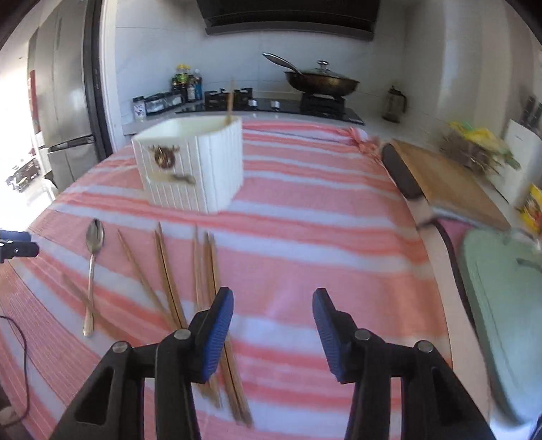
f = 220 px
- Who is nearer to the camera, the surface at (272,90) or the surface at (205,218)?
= surface at (205,218)
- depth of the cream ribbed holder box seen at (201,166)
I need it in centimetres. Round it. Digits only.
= 28
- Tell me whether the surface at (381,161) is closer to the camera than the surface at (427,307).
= no
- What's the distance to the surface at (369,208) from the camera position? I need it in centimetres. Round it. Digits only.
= 34
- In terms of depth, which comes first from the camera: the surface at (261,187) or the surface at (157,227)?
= surface at (157,227)
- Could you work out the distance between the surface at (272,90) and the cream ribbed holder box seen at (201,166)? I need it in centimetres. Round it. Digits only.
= 106
